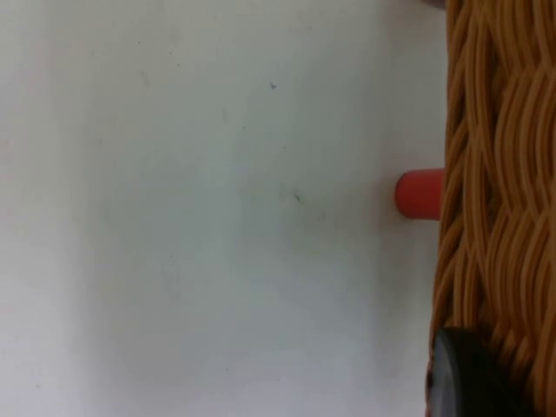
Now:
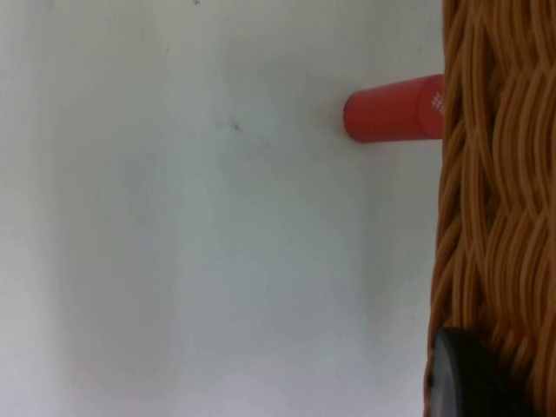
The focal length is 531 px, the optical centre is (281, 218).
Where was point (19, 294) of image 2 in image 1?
[92, 341]
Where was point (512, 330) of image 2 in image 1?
on the gripper
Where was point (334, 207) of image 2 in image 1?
[380, 277]
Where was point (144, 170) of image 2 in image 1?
[213, 232]
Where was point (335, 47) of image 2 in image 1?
[391, 130]
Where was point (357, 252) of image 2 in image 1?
[399, 322]
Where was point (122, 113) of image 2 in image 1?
[200, 180]
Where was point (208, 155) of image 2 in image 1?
[271, 222]
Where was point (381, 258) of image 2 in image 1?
[421, 329]
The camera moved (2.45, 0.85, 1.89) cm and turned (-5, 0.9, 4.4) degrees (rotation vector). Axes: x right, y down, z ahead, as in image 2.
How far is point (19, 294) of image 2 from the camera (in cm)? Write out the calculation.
In image 1: (92, 341)
Lens distortion: small
Without the rotation = (92, 341) rotated by (5, -0.9, -4.4) degrees = (94, 308)
Shift in x = 94 − 19 = 75 px
Pixels from centre = 94 − 281 = -187 px
Depth = (focal length × move right − pixels from centre × move ahead) ÷ shift = (531 × 2.45 − (-187) × 1.89) ÷ 75 = (1300.95 − (-353.43)) ÷ 75 = 1654.38 ÷ 75 = 22.1 cm
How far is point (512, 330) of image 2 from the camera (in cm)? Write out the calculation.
In image 1: it moves with the camera, so can't triangulate
Depth ≈ 11.2 cm
